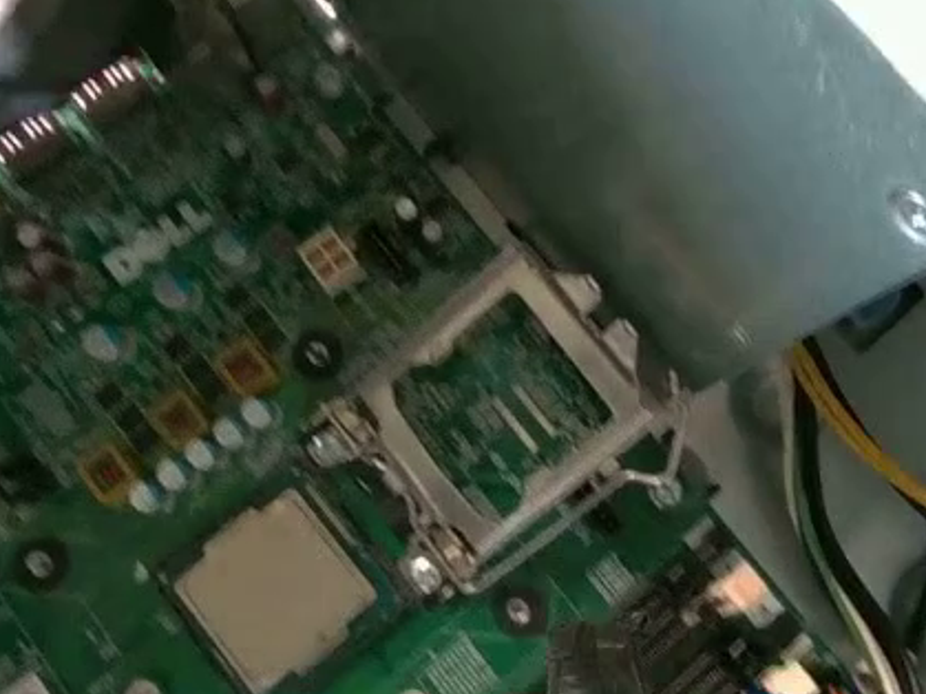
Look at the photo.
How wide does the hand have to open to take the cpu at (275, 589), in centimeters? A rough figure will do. Something like 3 centimeters.
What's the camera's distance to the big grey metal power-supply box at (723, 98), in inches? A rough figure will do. It's roughly 4 inches from the lens.
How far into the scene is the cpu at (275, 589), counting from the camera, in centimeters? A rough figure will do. It's roughly 19 centimeters from the lens.
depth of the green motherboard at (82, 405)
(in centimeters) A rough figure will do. 20 centimeters or so.
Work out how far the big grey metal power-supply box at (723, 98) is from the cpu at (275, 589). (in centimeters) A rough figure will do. Close to 14 centimeters.
